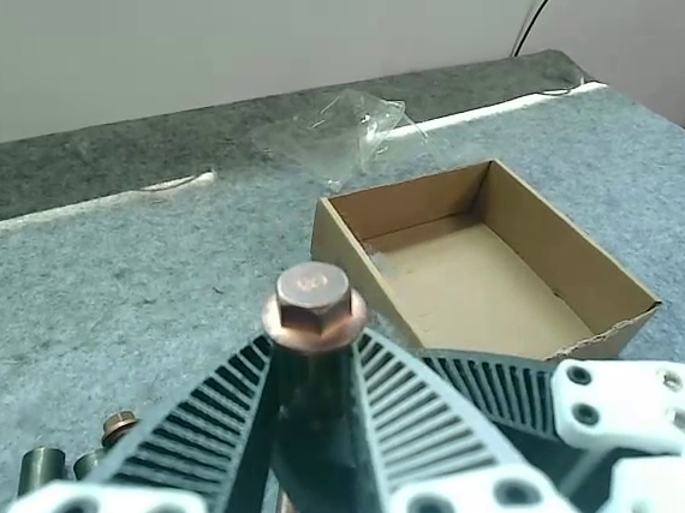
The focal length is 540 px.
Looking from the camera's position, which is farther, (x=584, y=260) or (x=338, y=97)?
(x=338, y=97)

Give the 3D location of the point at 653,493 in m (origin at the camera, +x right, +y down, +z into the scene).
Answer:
(0.055, 0.042, 0.099)

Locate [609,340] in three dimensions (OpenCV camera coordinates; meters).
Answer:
(0.151, 0.048, 0.312)

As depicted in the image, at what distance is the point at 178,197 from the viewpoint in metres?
0.40

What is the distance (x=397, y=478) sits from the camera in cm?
8.2

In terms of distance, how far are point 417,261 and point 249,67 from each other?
0.842 feet

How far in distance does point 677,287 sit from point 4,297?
1.501 ft

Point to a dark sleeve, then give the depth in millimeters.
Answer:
(311, 409), 120 millimeters

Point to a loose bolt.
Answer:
(120, 427)

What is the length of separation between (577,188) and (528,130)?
0.10m

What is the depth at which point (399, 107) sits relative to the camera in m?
0.51

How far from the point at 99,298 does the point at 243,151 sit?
0.19 m

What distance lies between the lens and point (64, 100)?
0.43 metres

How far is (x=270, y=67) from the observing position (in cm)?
51.6

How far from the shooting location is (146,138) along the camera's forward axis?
1.481ft

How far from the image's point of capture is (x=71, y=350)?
0.30m

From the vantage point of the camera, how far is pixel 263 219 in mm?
400

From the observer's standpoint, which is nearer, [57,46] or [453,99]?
[57,46]

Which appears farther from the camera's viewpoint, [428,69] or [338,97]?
[428,69]

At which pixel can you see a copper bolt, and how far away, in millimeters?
[314,306], 105 millimeters

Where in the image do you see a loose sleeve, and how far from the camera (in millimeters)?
(41,470), 236 millimeters
